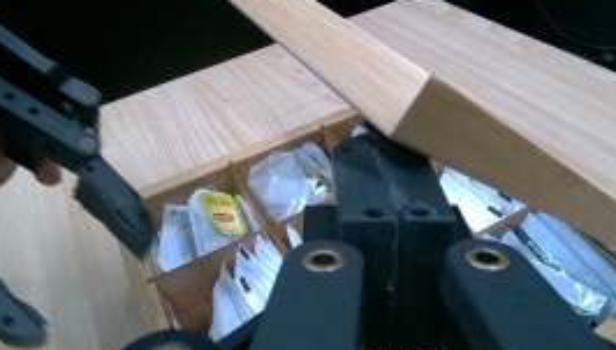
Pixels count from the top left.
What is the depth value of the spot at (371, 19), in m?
0.652 meters
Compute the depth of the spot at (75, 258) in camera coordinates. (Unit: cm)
39.5 centimeters
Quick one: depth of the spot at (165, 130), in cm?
50.9 centimeters
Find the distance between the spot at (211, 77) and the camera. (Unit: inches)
22.8 inches
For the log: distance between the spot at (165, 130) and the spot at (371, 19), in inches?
12.3 inches
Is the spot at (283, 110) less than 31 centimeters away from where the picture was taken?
no
